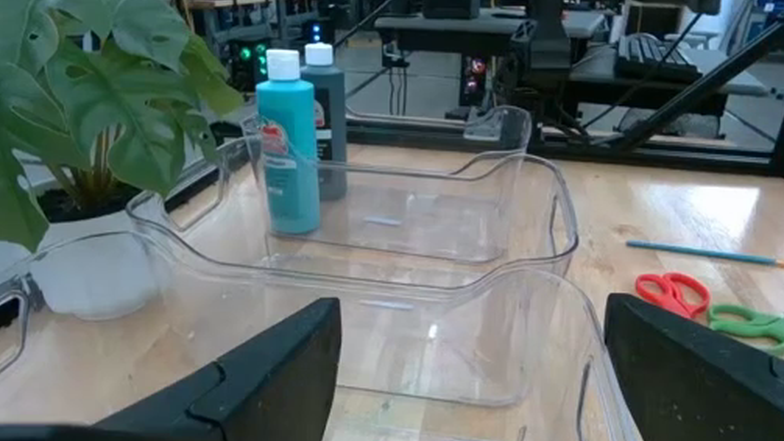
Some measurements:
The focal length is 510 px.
Input: Which side border of the image, right or left, has more space between it and the plant at (x=88, y=108)?
Output: Right.
Input: To drag the plant at (x=88, y=108) away from the light blue bottle at (x=286, y=94), should I pull it rightward in the picture?
Output: No.
Input: To close up the packing gap between the gripper and the light blue bottle at (x=286, y=94), which direction should the light blue bottle at (x=286, y=94) be pushed, as seen from the camera, left or right?
Output: Right.
